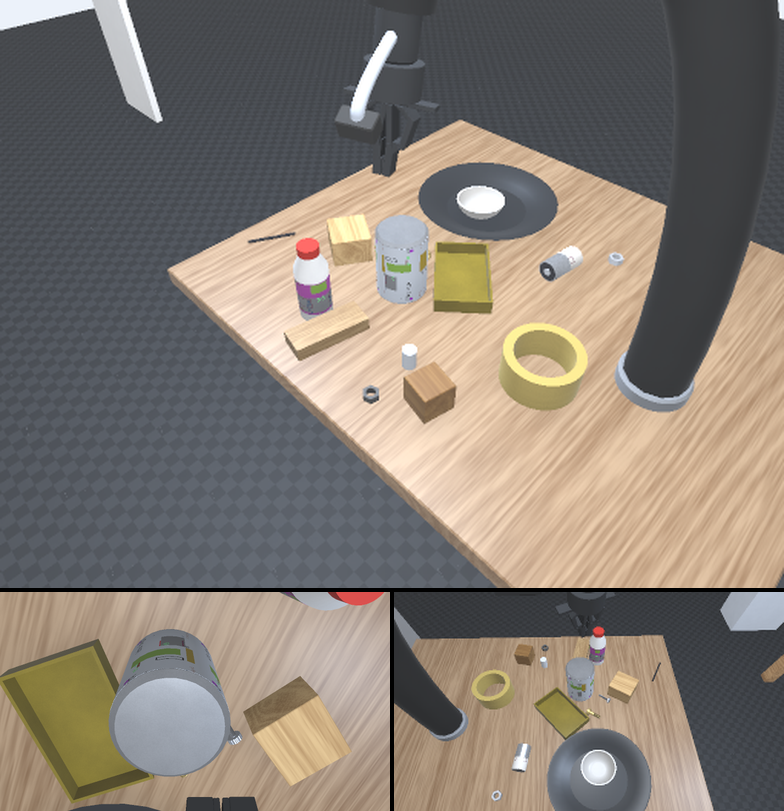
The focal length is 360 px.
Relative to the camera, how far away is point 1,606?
11.22 inches

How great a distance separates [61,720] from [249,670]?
17.6cm

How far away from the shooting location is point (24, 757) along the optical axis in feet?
1.122

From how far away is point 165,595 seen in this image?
0.289 meters

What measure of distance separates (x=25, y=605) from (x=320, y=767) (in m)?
0.280

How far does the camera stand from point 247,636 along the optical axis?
0.306 metres

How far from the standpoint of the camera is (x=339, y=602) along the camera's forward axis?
0.201m

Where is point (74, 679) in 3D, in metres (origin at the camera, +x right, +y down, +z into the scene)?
(-0.104, -0.019, 0.310)

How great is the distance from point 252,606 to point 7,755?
0.263 metres

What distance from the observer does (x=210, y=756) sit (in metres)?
0.224

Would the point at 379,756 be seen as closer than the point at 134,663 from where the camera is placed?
No

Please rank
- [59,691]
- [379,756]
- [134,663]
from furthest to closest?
[379,756], [59,691], [134,663]

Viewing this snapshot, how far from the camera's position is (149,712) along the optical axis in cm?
20.9

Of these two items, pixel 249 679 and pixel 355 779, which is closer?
pixel 249 679

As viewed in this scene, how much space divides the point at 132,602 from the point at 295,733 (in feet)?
0.561

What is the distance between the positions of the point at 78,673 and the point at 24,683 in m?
0.048

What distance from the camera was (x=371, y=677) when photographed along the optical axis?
329 mm

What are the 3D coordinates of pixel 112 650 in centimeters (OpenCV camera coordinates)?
(-7.0, -4.3, 30.5)

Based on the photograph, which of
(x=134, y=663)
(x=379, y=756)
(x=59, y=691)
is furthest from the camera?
(x=379, y=756)

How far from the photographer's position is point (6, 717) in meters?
0.324

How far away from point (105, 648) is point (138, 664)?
0.290 ft

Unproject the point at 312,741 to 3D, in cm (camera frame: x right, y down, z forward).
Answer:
(9.9, 3.4, 30.0)

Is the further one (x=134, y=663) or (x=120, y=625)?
(x=120, y=625)
